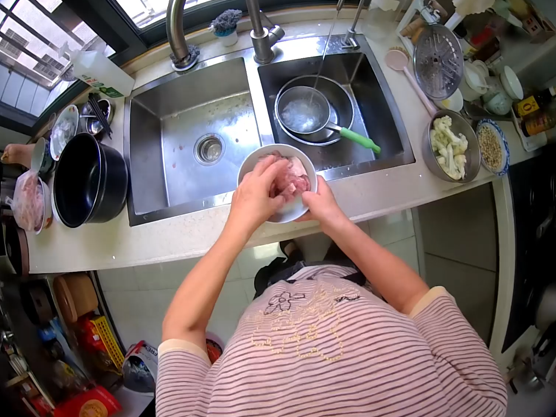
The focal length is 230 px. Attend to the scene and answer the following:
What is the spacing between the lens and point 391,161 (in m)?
0.480

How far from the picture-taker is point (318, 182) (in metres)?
0.417

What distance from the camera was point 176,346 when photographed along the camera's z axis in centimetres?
24.3

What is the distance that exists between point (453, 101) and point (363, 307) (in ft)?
1.977

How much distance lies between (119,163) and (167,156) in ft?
0.685

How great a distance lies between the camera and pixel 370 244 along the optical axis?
13.49 inches

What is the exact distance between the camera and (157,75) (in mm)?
514

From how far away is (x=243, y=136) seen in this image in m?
0.680

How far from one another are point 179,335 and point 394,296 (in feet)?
1.095

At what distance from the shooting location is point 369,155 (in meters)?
0.642

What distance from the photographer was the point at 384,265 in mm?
326

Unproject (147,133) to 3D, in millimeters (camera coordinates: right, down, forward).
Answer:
(-448, -249, 651)

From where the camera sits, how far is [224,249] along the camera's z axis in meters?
0.322

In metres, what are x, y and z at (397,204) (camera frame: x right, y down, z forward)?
(0.276, -0.007, 0.473)

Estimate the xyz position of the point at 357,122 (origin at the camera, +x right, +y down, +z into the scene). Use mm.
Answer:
(252, -272, 651)

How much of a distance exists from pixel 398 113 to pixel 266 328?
54.8 cm
